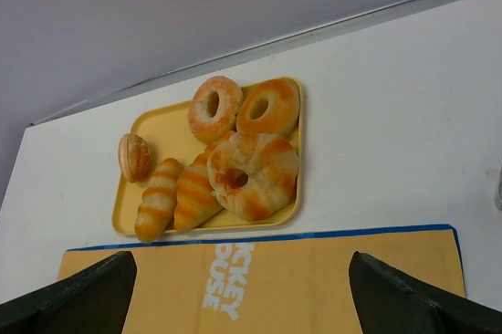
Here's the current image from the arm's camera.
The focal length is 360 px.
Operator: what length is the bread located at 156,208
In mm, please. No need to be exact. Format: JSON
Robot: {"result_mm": 128}
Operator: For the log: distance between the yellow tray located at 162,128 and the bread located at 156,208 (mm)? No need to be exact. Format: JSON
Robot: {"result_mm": 169}
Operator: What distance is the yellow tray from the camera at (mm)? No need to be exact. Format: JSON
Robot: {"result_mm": 595}
